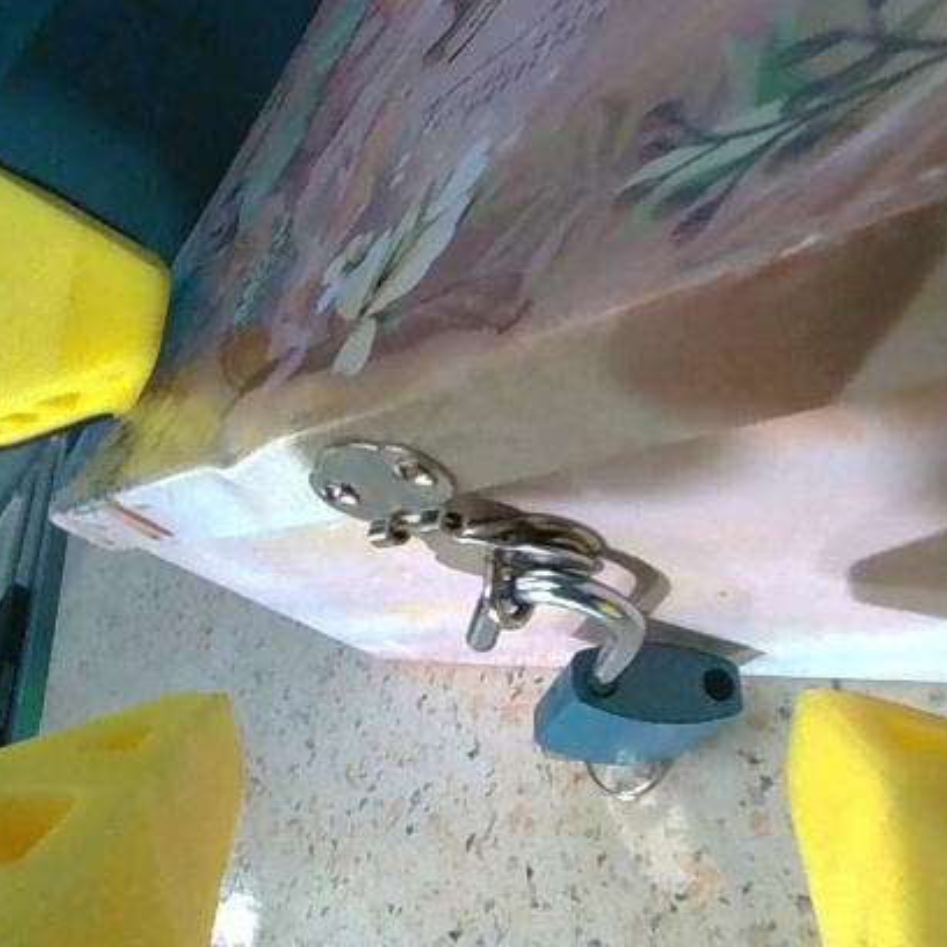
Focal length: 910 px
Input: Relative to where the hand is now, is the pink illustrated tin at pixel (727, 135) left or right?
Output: right
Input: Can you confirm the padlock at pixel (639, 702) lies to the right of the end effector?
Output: yes
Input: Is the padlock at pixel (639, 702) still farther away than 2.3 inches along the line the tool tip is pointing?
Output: no
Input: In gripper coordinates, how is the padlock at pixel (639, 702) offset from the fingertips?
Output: 0.7 inches to the right, 0.9 inches down and 1.1 inches forward
